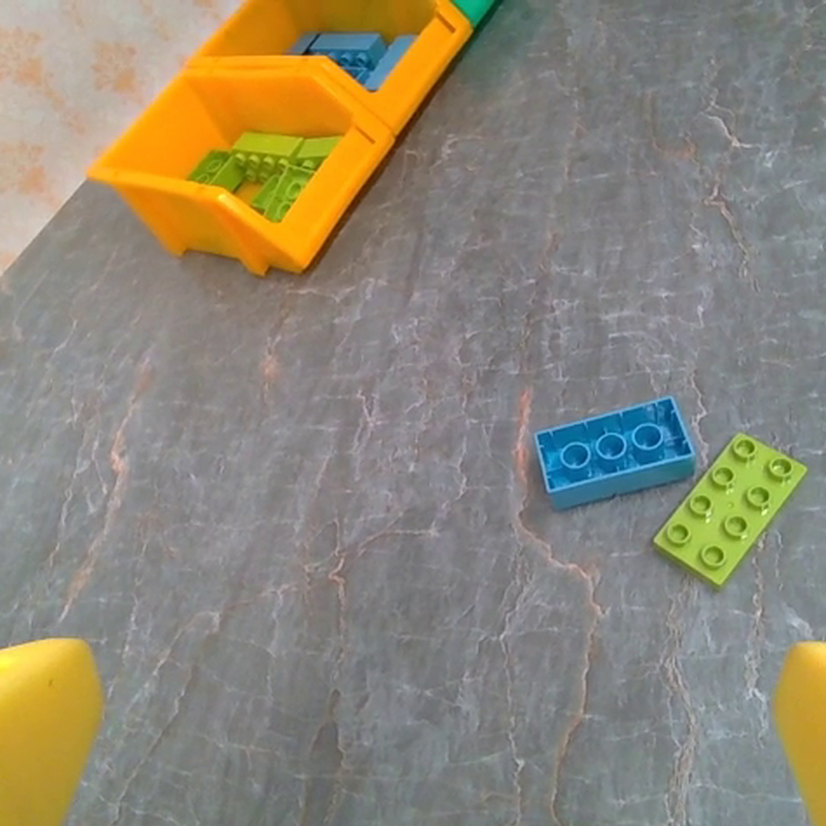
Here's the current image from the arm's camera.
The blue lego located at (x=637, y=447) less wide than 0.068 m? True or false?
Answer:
True
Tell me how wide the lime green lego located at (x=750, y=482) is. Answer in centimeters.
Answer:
About 3.1 cm, judging by the image.
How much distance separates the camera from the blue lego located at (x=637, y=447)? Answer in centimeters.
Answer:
It's about 29.6 cm away.
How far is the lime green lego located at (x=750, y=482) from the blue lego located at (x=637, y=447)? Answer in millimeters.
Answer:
Estimated: 48 mm.
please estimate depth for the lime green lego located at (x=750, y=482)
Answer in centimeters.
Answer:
Looks like 28.5 cm.
